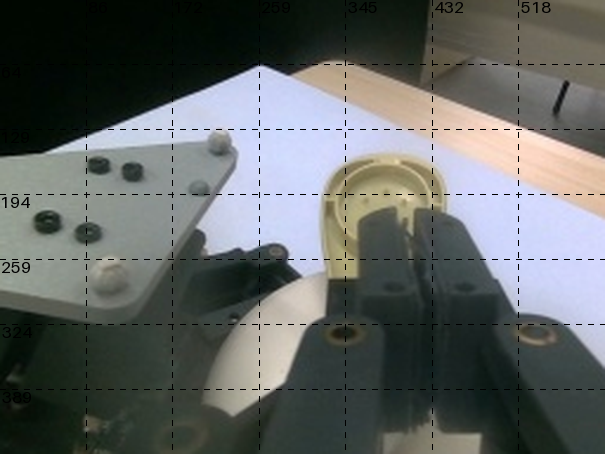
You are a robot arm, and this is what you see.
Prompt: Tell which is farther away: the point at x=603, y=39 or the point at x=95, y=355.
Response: The point at x=603, y=39

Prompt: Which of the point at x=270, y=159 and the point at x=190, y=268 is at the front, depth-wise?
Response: The point at x=190, y=268

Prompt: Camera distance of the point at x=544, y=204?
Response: 33 cm

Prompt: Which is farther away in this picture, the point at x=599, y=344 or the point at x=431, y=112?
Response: The point at x=431, y=112

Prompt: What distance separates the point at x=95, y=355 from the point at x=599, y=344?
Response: 24 cm

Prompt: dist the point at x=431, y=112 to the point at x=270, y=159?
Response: 18 cm

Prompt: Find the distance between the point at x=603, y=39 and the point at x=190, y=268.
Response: 144 cm

